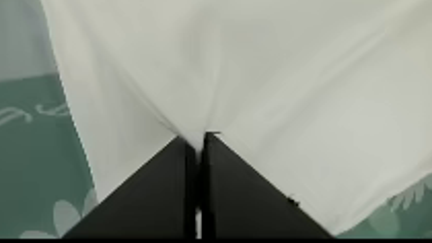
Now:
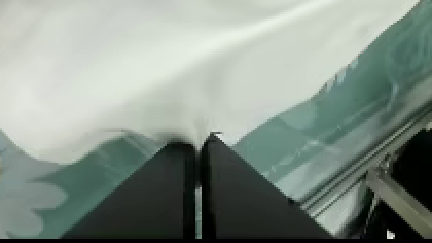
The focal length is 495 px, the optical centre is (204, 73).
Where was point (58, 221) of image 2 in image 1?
out of view
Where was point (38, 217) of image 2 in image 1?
out of view
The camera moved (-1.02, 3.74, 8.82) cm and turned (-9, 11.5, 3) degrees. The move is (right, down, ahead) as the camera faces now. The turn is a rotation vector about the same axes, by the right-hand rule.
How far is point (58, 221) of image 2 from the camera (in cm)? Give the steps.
In image 1: out of view, so can't triangulate
Depth ≈ 25.8 cm
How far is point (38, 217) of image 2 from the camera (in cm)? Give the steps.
In image 1: out of view, so can't triangulate
Depth ≈ 24.7 cm
